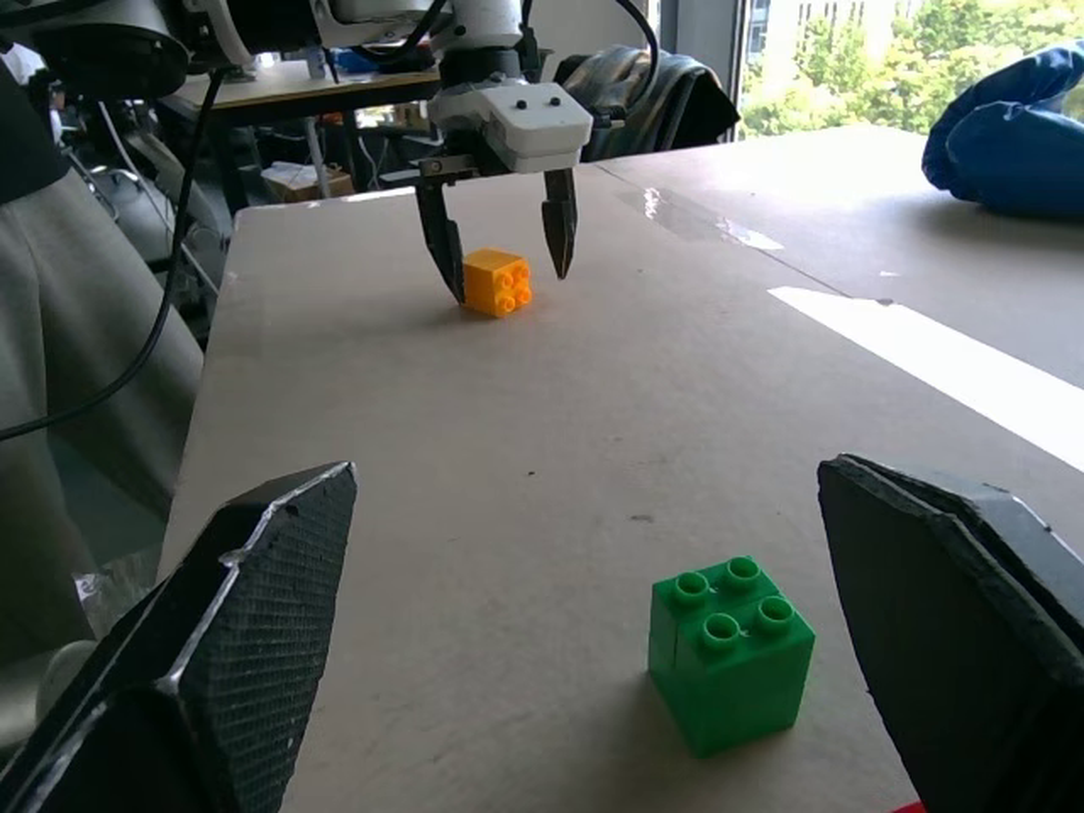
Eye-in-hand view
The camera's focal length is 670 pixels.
Operator: Judging sizes from this photo as if everything were the same distance away, would you overestimate or underestimate the size of the yellow cube at pixel 500,282 relative to the green cube at pixel 729,651?
Robot: underestimate
Operator: Which of the green cube at pixel 729,651 or the yellow cube at pixel 500,282 could be slid left, as the camera sees it, without getting any closer to the other?
Robot: the yellow cube
Operator: From the camera's viewpoint, would 'go right of the yellow cube at pixel 500,282' be a good hint for finding the green cube at pixel 729,651?
Robot: yes
Operator: By the rule that equal-sized things look smaller with distance, which of two equal-sized objects at these positions would seem smallest, the yellow cube at pixel 500,282 or the green cube at pixel 729,651?
Robot: the yellow cube
Operator: After a quarter turn clockwise of the image, which of the green cube at pixel 729,651 or the yellow cube at pixel 500,282 lies closer to the right edge?
Robot: the yellow cube
